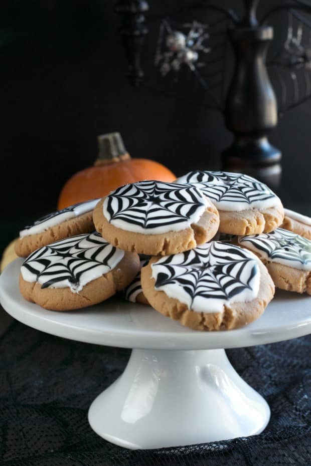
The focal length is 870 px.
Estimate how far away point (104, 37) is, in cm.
89.3
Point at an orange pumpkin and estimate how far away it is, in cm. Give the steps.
Location: (111, 173)
Opposite edges: (60, 192), (157, 162)
Size in the image = √((157 - 60)² + (192 - 162)²) = 102 px
Actual size ≈ 9.4 cm
Distance = focal length · actual size / size in the image = 870 · 9.4 / 102 = 80.2 cm
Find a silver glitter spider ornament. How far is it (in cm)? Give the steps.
Location: (181, 47)
Opposite edges: (156, 65), (207, 27)
Size in the image = √((207 - 156)² + (65 - 27)²) = 64 px
Actual size ≈ 6.6 cm
Distance = focal length · actual size / size in the image = 870 · 6.6 / 64 = 89.7 cm
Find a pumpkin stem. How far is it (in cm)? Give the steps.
Location: (111, 149)
Opposite edges: (108, 163), (115, 133)
Size in the image = √((115 - 108)² + (163 - 133)²) = 31 px
Actual size ≈ 2.9 cm
Distance = focal length · actual size / size in the image = 870 · 2.9 / 31 = 81.4 cm
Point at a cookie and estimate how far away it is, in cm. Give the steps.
Location: (208, 287)
Opposite edges: (141, 283), (274, 289)
Size in the image = √((274 - 141)² + (289 - 283)²) = 133 px
Actual size ≈ 7.6 cm
Distance = focal length · actual size / size in the image = 870 · 7.6 / 133 = 49.7 cm
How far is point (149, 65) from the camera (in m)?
0.909
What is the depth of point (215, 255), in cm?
51.5
